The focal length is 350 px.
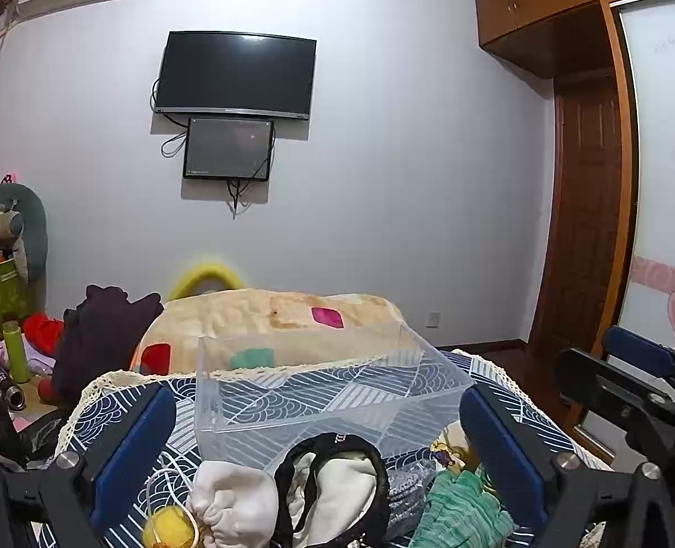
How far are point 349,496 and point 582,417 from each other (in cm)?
150.7

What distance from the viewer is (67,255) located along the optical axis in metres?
1.320

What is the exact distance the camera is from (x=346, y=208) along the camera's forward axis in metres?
1.709

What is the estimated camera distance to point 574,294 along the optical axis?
184.6 centimetres

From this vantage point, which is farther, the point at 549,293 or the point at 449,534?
the point at 549,293

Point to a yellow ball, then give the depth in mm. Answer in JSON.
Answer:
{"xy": [166, 533], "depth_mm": 156}

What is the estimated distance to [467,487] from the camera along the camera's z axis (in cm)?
20.9

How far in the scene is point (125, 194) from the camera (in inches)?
53.82

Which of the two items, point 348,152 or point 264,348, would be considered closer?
point 264,348

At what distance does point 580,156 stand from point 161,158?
244.7 cm

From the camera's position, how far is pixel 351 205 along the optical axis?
67.51 inches

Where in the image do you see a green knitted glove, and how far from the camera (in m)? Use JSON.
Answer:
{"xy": [453, 536], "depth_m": 0.168}

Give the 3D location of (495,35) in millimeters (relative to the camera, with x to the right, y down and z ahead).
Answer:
(981, -1462, 1565)

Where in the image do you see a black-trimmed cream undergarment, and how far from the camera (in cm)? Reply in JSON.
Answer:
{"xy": [330, 509], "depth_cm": 18.5}

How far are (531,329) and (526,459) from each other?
8.491 ft

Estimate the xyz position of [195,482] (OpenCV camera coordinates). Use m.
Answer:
(-0.092, 0.137, 0.182)

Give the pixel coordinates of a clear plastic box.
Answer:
(318,391)

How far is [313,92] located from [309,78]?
87 mm

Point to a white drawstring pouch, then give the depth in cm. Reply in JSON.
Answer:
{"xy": [236, 512], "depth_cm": 17.6}

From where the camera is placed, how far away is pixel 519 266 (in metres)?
2.168

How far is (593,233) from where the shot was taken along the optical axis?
5.573 feet

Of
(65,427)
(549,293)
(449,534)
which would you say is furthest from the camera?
(549,293)
